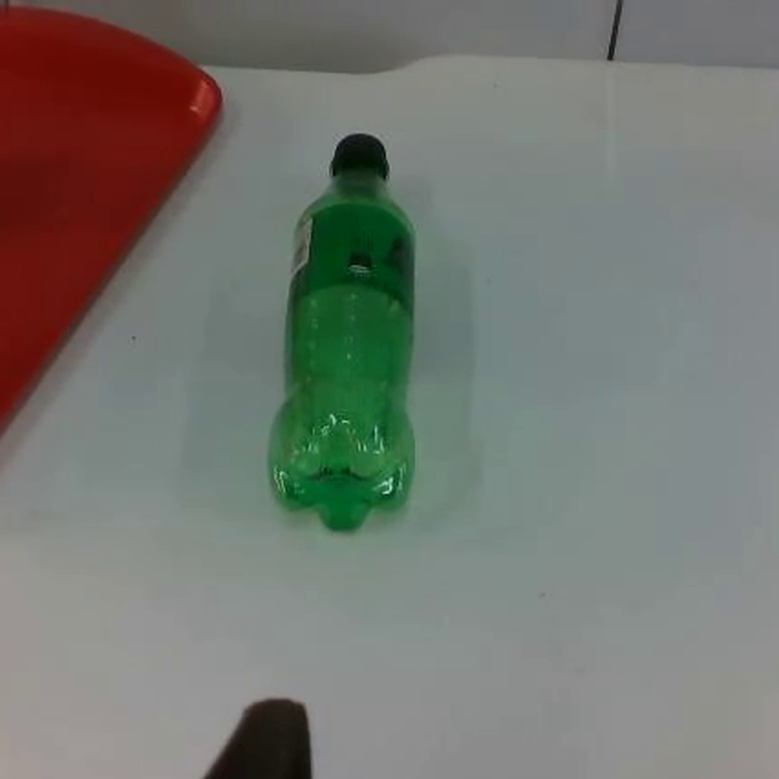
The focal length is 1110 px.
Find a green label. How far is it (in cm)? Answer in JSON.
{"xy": [355, 242], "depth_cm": 51.5}
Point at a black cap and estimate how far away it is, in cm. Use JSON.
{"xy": [359, 150], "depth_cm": 59.5}
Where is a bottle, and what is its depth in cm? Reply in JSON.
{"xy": [344, 439], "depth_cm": 44.9}
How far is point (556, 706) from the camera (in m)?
0.43
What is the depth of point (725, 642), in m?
0.45
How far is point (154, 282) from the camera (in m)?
0.59
